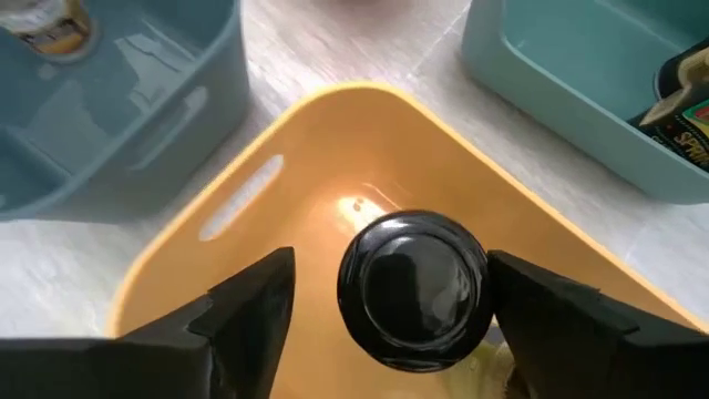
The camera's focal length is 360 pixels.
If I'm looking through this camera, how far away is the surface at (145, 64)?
Roughly 23.1 centimeters.

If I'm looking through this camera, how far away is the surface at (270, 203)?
Roughly 17.4 centimeters.

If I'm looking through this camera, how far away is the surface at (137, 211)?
Roughly 18.7 centimeters.

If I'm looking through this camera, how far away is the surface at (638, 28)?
Roughly 25.3 centimeters.

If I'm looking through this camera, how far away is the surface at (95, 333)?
Roughly 19.0 centimeters.

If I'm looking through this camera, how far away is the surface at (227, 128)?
Roughly 20.7 centimeters.

